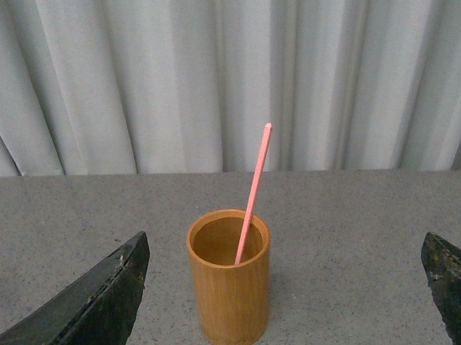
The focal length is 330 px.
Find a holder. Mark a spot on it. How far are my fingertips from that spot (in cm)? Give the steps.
Where the fingertips would meet: at (277, 240), depth ≈ 10.0 cm
Holder: at (228, 279), depth ≈ 29.3 cm
Forward = object depth - fingertip depth = 29.3 - 10.0 = 19.3 cm
Right of the fingertips ≈ -2.8 cm
Down from the fingertips ≈ 7.8 cm
Total distance = sqrt(forward^2 + right^2 + down^2) = sqrt(19.3^2 + (-2.8)^2 + 7.8^2) = 21.0 cm
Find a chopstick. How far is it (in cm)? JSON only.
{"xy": [256, 187], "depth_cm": 33.9}
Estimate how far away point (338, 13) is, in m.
0.527
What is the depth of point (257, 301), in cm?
32.4
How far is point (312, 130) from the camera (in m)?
0.651
